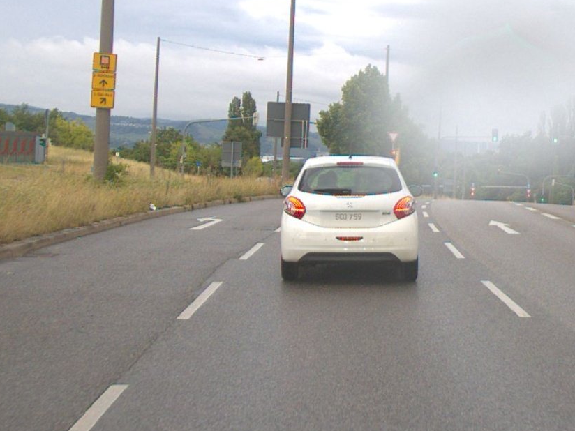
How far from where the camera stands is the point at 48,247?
18.5 meters

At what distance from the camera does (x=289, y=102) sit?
60.3 metres

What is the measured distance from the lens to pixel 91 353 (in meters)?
8.82

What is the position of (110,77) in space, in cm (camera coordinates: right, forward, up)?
(-457, 2966, 343)

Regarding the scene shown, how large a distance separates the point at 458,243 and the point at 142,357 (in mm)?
11806

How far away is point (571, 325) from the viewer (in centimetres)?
1037

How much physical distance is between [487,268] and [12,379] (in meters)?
8.68

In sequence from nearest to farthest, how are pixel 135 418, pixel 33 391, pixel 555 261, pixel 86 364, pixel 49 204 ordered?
1. pixel 135 418
2. pixel 33 391
3. pixel 86 364
4. pixel 555 261
5. pixel 49 204

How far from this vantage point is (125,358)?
339 inches

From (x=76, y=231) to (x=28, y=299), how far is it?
8.38m

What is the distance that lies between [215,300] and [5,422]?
5.35 meters

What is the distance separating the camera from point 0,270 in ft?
48.3

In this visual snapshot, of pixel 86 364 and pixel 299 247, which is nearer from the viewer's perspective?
pixel 86 364

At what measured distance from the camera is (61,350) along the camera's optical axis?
9045 millimetres

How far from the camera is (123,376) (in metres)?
7.93

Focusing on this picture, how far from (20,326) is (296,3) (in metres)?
51.2

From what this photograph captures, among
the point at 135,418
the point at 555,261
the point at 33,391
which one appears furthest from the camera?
the point at 555,261

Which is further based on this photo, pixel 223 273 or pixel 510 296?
pixel 223 273

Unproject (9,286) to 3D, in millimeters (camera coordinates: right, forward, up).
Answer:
(-3134, 13167, -760)

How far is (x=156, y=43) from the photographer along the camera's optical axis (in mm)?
30001

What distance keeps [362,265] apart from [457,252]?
5382 mm

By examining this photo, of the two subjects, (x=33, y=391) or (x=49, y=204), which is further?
(x=49, y=204)

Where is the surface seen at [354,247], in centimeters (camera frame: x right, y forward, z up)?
(75, 1262, -34)
